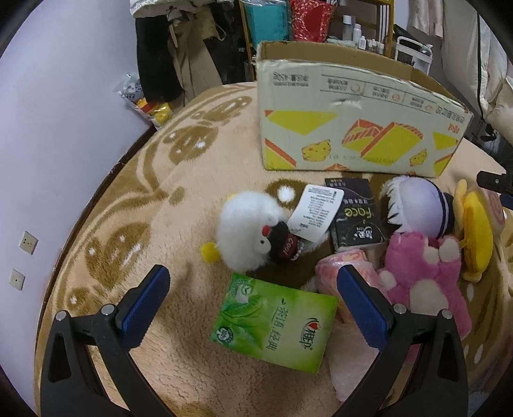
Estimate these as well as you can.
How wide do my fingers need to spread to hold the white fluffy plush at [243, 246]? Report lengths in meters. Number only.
0.035
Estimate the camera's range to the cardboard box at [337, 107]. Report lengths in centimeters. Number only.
13.6
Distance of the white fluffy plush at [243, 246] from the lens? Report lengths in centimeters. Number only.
13.1
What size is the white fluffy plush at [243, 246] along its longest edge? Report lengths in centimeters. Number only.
6.1
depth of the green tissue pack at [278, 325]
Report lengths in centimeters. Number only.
10.3
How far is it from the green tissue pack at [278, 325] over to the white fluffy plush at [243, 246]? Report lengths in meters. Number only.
0.056
